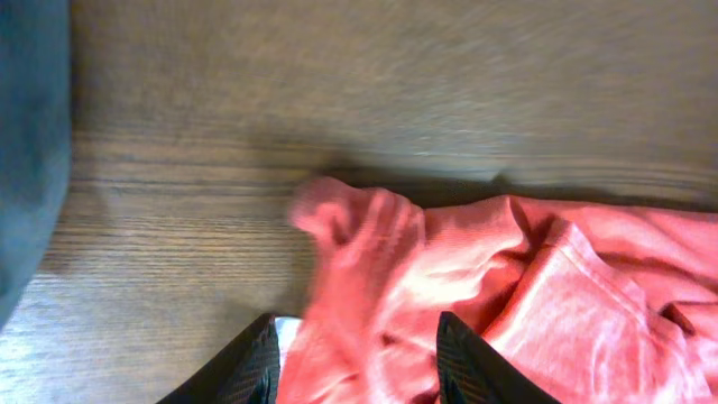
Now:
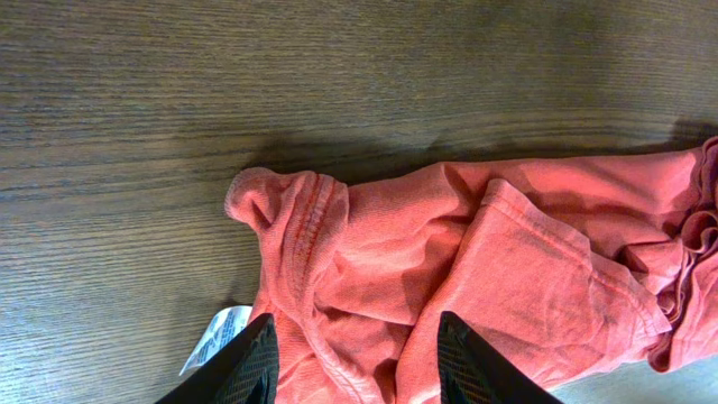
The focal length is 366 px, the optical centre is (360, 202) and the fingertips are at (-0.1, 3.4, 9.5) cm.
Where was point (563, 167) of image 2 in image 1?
[622, 216]
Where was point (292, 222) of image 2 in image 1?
[369, 242]
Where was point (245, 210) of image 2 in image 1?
[318, 223]
